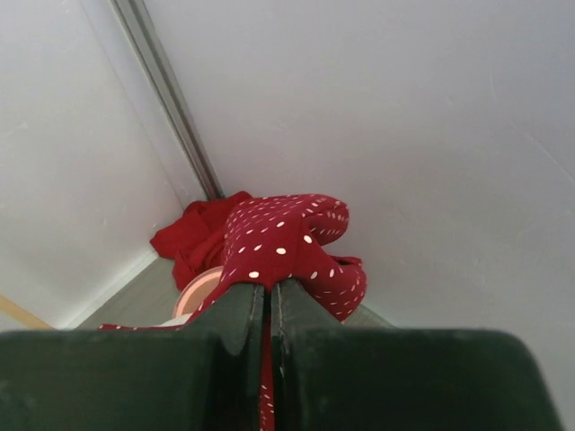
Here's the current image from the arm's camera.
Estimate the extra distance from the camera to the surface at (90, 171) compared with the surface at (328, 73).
22.7 cm

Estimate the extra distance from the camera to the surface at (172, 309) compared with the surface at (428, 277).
18.0 cm

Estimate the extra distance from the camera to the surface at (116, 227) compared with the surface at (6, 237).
13.4 cm

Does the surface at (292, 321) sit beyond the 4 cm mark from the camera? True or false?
True

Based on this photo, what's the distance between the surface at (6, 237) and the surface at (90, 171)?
14.9 cm

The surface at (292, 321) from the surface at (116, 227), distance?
66.0 cm

